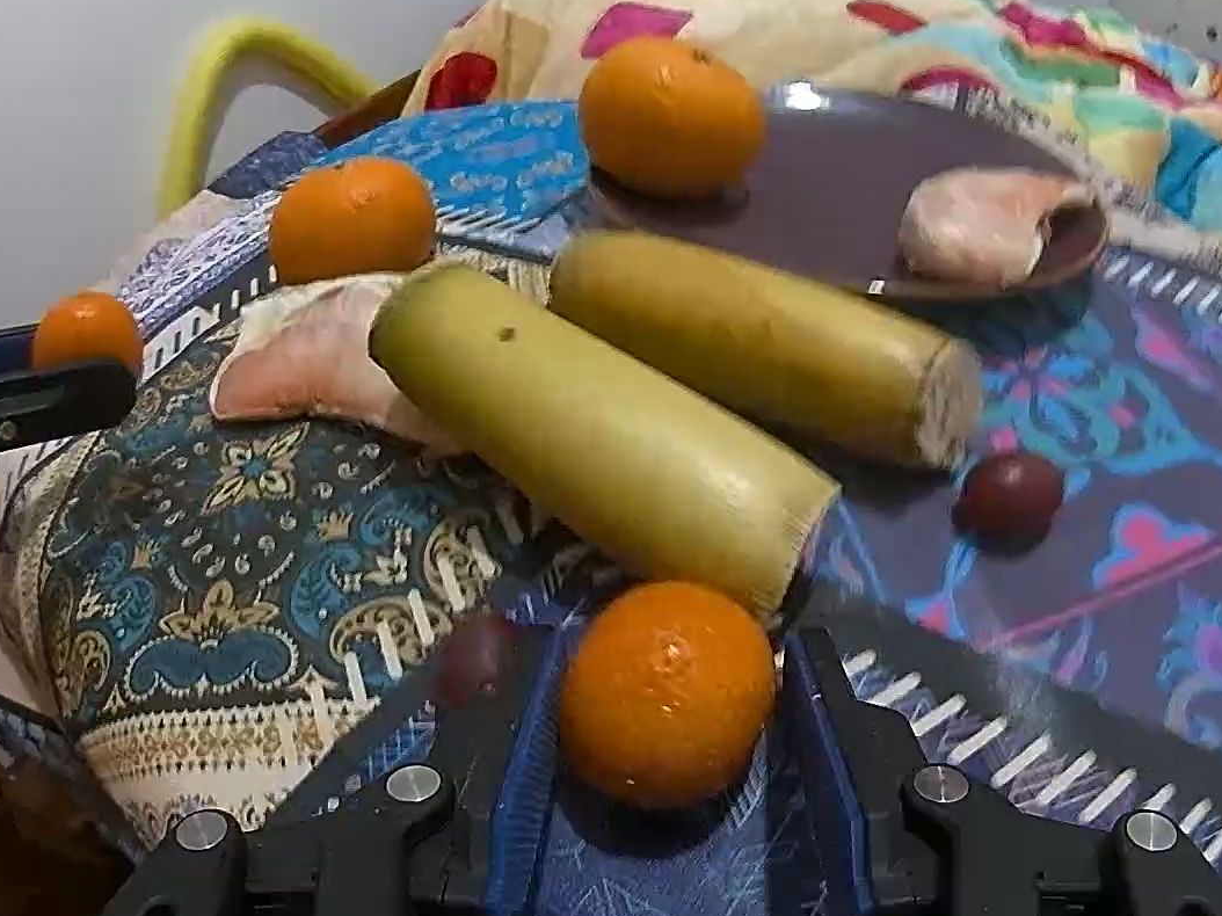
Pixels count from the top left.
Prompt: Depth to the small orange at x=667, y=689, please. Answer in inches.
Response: About 3.9 inches from the camera.

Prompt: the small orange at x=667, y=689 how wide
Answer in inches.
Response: I'd say 1.2 inches.

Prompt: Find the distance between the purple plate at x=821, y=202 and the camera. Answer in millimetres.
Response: Close to 250 millimetres.

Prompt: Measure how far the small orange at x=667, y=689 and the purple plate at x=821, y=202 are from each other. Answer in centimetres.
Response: About 20.9 centimetres apart.

